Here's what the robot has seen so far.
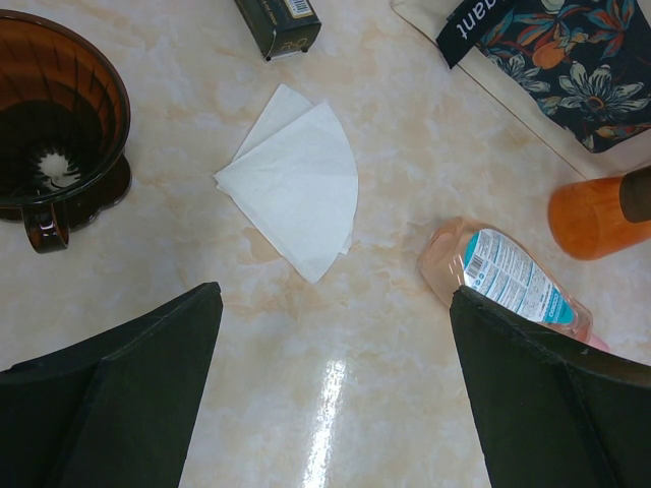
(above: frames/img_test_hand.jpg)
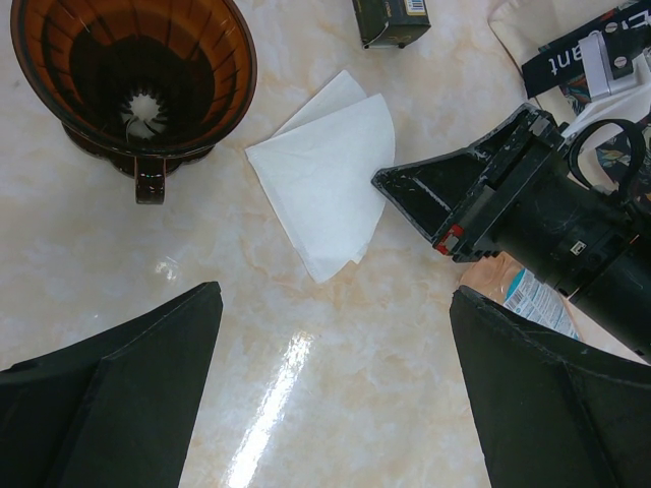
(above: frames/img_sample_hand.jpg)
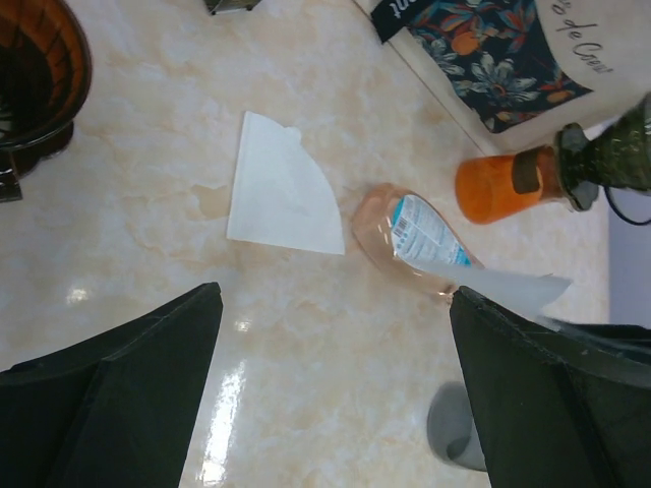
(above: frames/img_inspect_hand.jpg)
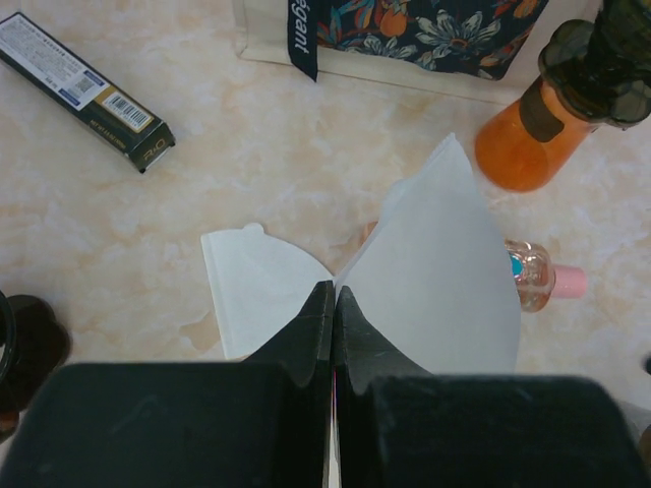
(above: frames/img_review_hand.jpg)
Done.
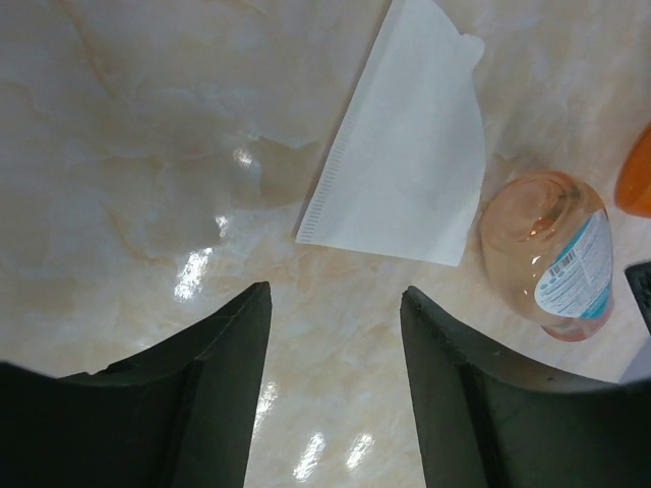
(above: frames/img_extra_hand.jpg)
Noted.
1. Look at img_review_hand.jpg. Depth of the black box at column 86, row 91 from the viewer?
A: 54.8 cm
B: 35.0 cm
B
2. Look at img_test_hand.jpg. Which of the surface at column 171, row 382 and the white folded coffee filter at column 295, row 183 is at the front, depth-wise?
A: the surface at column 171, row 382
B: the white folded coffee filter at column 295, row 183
A
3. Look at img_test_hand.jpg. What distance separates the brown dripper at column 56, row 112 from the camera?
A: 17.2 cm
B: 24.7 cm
B
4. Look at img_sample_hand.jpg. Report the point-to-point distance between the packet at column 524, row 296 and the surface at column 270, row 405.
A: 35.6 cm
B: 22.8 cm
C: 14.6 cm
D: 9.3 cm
B
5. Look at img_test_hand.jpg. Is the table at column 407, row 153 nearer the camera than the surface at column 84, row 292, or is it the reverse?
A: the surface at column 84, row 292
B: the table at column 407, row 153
A
